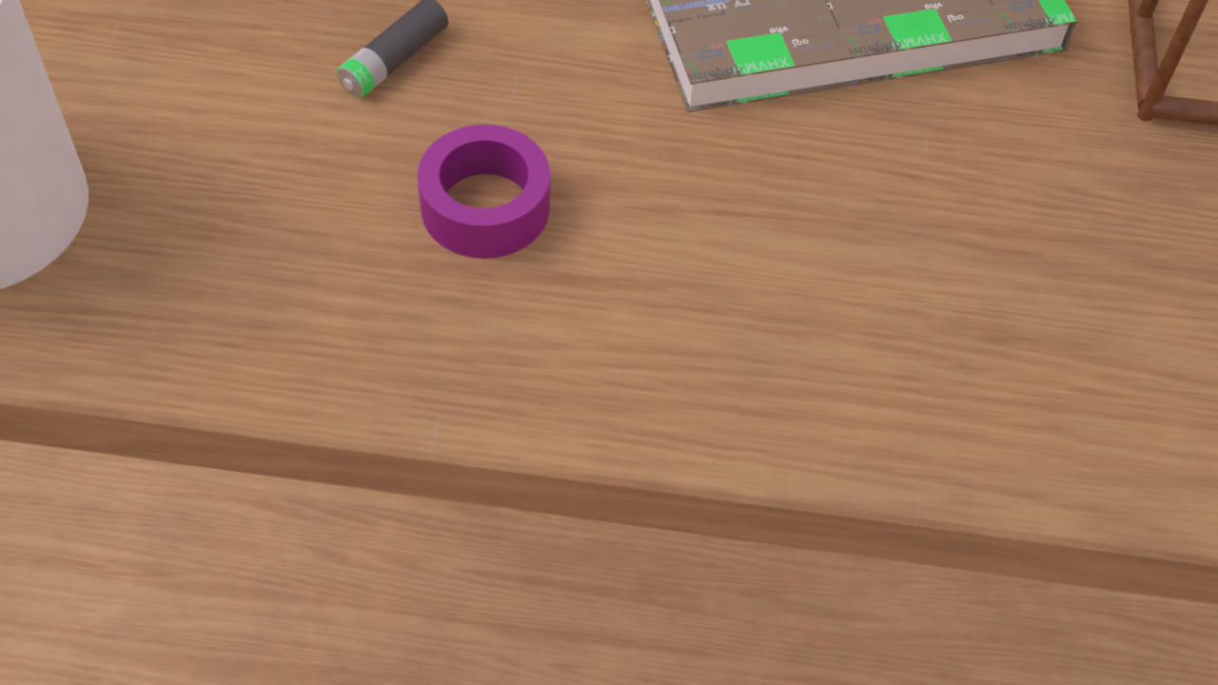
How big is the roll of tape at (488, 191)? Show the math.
Real span ≈ 4.6 cm
Endpoints: (419, 191), (549, 191)
Span in the image = 549 − 419 = 130 px
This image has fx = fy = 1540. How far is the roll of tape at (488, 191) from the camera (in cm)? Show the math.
Distance from the camera = focal length × real span / span in the image = 1540 × 4.6 / 130 = 54.5 cm
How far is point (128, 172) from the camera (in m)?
0.571
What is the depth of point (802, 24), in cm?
60.4
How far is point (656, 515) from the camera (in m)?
0.519
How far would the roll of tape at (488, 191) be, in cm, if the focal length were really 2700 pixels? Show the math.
Distance from the camera = focal length × real span / span in the image = 2700 × 4.6 / 130 = 95.5 cm
